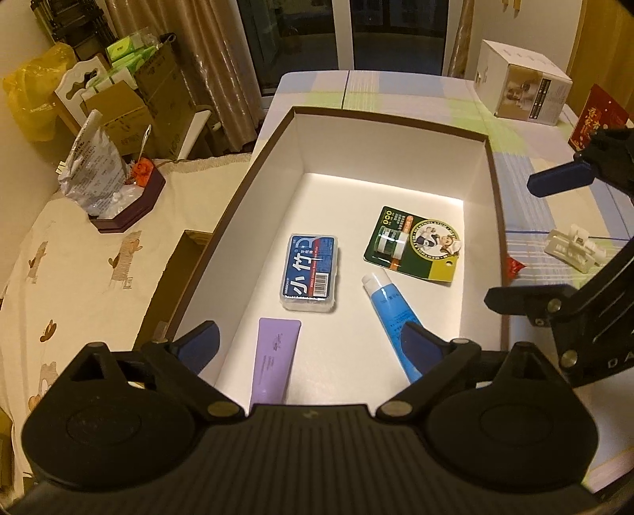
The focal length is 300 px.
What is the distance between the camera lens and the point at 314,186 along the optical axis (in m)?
0.42

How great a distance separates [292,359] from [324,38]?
3.18m

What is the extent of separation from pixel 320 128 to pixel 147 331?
1.572 feet

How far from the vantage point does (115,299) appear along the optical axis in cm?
69.0

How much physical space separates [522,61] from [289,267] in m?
0.60

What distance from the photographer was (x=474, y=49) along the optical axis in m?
1.00

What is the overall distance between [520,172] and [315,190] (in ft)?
1.17

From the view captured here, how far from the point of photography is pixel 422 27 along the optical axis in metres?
2.15

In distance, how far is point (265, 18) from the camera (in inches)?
80.98

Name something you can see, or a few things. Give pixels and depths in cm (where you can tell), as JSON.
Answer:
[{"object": "purple tube", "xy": [274, 362], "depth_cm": 27.9}, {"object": "blue tube", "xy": [390, 313], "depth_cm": 29.1}, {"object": "box", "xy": [488, 166], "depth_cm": 27.3}, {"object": "white clip", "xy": [572, 248]}, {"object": "small jar", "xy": [411, 249], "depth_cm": 34.9}, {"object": "checked cloth", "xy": [523, 193], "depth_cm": 37.7}]

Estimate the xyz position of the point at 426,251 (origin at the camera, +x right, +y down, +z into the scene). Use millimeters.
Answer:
(143, -2, 345)

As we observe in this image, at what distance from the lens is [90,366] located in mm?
67

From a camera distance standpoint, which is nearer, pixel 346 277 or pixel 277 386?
pixel 277 386

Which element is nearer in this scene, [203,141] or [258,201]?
[258,201]

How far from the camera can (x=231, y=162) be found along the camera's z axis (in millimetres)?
908

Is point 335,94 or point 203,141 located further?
point 203,141

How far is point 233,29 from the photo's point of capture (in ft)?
4.11

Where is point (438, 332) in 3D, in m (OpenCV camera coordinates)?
(0.139, 0.087, 0.293)
